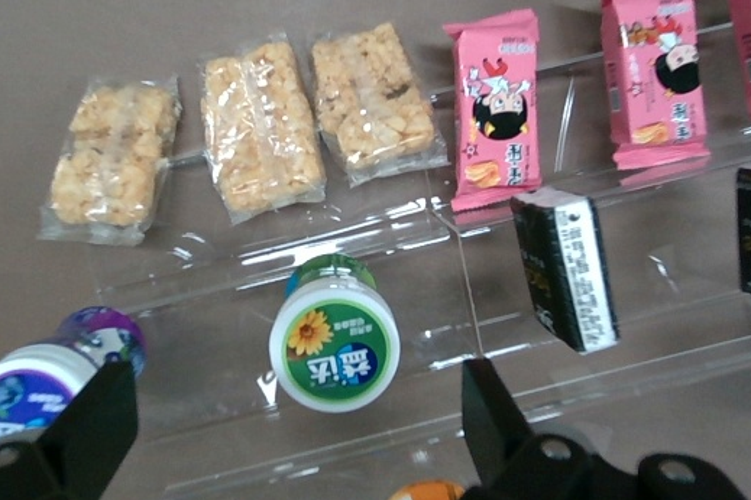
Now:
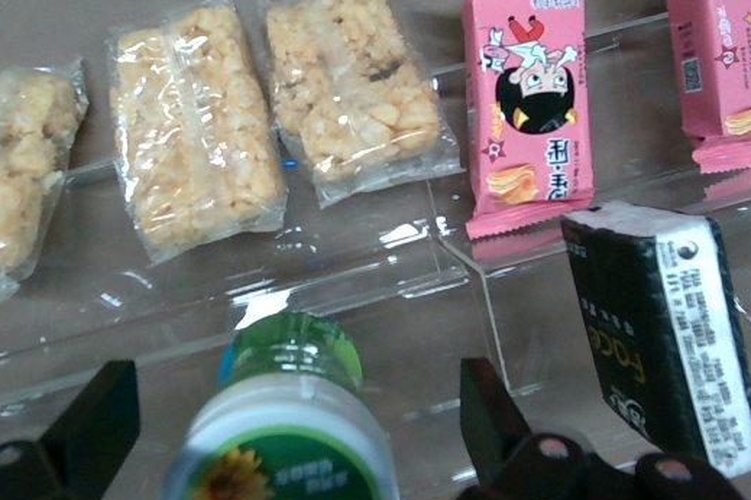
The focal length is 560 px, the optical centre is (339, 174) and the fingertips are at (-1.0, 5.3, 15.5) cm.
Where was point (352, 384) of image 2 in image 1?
[373, 287]
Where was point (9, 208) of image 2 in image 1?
[138, 183]
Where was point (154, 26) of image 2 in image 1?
[232, 55]
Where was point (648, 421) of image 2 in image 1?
[553, 322]
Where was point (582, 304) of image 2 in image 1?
[521, 253]
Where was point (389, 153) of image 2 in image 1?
[399, 151]
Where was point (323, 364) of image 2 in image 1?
[355, 277]
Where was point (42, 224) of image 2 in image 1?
[155, 195]
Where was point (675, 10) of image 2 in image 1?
[607, 52]
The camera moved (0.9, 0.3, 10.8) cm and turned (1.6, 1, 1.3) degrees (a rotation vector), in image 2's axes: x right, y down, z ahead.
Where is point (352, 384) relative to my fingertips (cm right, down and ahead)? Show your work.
Same point in image 1: (373, 287)
Lens distortion: small
With the camera's turn undone = (373, 287) rotated by (-1.6, -1, -1.3) degrees = (366, 303)
Shift in y = 303 - 384 = -81 px
Pixels from centre = 303 - 174 = 129 px
Depth = (focal length × move down - pixels from centre × move ahead) / shift = (560 × 0.3 - 129 × 10.8) / (-81) = (168 - 1393.2) / (-81) = -1225.2 / (-81) = 15.1 cm
Right of the camera = (x - centre x) × depth / focal length = (352 - 339) × 15.1 / 560 = 0.4 cm
Down from the camera = (y - centre y) × depth / focal length = (384 - 174) × 15.1 / 560 = 5.7 cm
From the fingertips = (right, down, depth) - fingertips = (0.4, 5.7, 15.1) - (-1.0, 5.3, 15.5) = (1.4, 0.4, -0.4) cm
Would the fingertips close on that exact spot? yes
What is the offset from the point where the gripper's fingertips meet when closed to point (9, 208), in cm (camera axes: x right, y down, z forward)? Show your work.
Same point in image 1: (138, 183)
Lens distortion: small
With the camera's turn undone = (138, 183) rotated by (-1.6, -1, -1.3) degrees = (127, 203)
Shift in x = 127 - 9 = 118 px
Pixels from centre = 127 - 339 = -212 px
Depth = (focal length × move right - pixels from centre × move ahead) / shift = (560 × 0.9 - (-212) × 10.8) / 118 = (504 - (-2289.6)) / 118 = 2793.6 / 118 = 23.7 cm
Right of the camera ≈ -14.2 cm
Down from the camera ≈ 1.5 cm
From the fingertips = (right, down, depth) - fingertips = (-14.2, 1.5, 23.7) - (-1.0, 5.3, 15.5) = (-13.2, -3.8, 8.2) cm
Would the fingertips close on that exact spot? no
